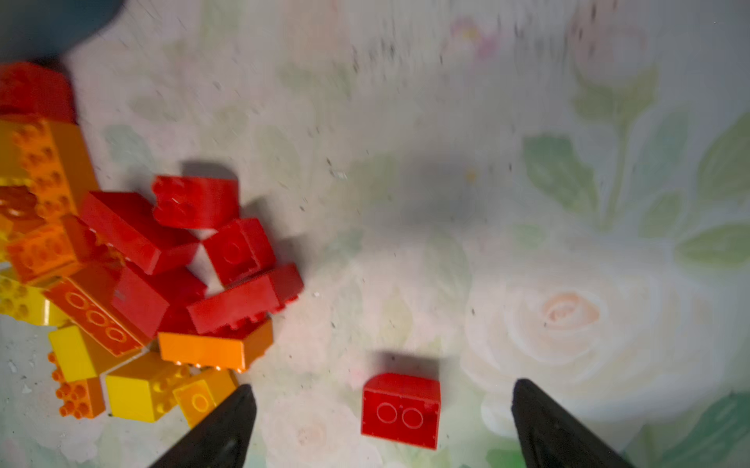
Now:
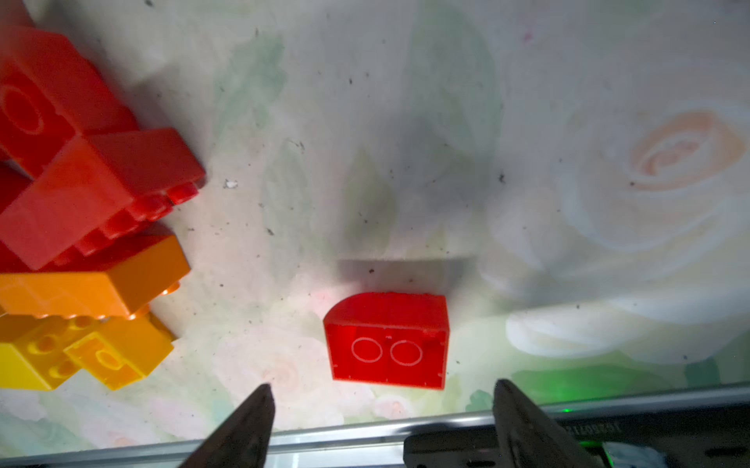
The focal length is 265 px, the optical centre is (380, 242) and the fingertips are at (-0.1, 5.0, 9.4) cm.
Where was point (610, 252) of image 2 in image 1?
[540, 364]
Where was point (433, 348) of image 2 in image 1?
[430, 417]
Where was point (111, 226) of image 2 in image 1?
[256, 316]
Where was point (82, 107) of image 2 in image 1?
[262, 254]
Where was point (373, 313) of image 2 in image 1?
[393, 386]
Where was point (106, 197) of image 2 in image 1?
[265, 302]
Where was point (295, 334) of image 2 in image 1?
[332, 400]
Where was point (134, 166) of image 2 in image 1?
[280, 286]
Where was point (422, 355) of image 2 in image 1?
[423, 421]
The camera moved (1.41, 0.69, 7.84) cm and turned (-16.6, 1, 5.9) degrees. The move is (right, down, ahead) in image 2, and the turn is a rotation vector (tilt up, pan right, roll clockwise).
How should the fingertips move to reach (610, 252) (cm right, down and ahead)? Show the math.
Same point in image 1: (540, 364)
Lens distortion: small
Corrected for the turn = (540, 364) rotated by (16.6, -1, -5.9) degrees = (529, 264)
Disparity in x = 529 − 610 = -81 px
Pixels from centre = 529 − 380 = 149 px
Depth = (focal length × move right − pixels from centre × move ahead) / disparity = (265 × 1.41 − 149 × 7.84) / (-81) = (373.65 − 1168.16) / (-81) = -794.51 / (-81) = 9.8 cm
Right of the camera = (x − centre x) × depth / focal length = (610 − 380) × 9.8 / 265 = 8.5 cm
Down from the camera = (y − centre y) × depth / focal length = (252 − 242) × 9.8 / 265 = 0.4 cm
From the fingertips = (right, down, depth) − fingertips = (8.5, 0.4, 9.8) − (-0.1, 5.0, 9.4) = (8.6, -4.6, 0.4) cm
Between the fingers? no
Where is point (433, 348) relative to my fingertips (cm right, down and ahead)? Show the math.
Same point in image 1: (430, 417)
Lens distortion: small, but non-square pixels can throw off triangulation
Estimated depth ≈ 10.3 cm
Right of the camera ≈ 2.0 cm
Down from the camera ≈ 3.8 cm
From the fingertips = (right, down, depth) − fingertips = (2.0, 3.8, 10.3) − (-0.1, 5.0, 9.4) = (2.1, -1.2, 0.9) cm
Between the fingers? maybe
